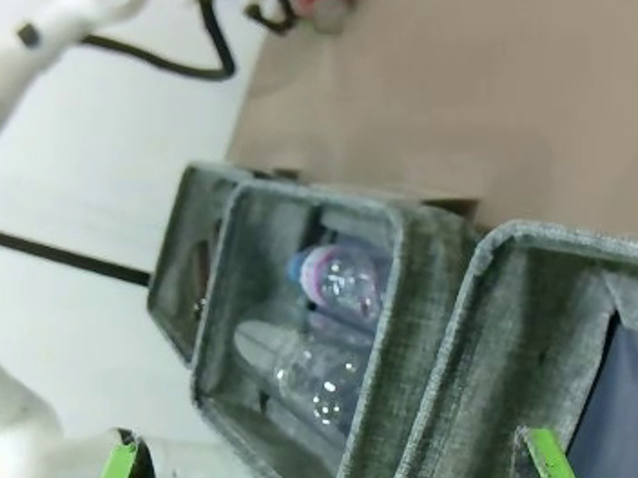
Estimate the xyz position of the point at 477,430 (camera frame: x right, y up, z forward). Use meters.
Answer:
(0.082, -0.099, 0.327)

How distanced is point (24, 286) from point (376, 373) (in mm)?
1219

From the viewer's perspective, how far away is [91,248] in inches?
54.89

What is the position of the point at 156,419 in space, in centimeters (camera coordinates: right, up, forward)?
(-41.1, -45.5, 160.2)

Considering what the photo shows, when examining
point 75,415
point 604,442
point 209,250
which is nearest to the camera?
point 604,442

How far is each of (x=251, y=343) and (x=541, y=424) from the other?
326mm

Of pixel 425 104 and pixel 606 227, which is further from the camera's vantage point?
pixel 425 104

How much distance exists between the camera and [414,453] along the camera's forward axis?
1.061 ft

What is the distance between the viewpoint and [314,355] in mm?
521

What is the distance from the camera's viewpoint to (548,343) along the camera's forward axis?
340 millimetres

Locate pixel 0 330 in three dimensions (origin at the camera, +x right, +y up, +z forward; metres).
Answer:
(-0.736, -0.207, 1.403)

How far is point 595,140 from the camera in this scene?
0.382 m

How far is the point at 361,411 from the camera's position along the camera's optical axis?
0.366 m

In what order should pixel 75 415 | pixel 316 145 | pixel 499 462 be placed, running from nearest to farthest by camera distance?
pixel 499 462 → pixel 316 145 → pixel 75 415

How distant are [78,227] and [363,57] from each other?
899 mm

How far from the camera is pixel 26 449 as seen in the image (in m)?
0.787

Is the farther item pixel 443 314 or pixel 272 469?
pixel 272 469

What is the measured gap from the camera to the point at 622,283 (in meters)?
0.318

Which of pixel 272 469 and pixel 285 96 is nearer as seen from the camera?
pixel 272 469

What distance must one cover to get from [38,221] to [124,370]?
422 millimetres

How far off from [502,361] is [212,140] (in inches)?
49.23

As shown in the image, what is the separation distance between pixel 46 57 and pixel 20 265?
0.787m

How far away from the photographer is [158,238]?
57.27 inches
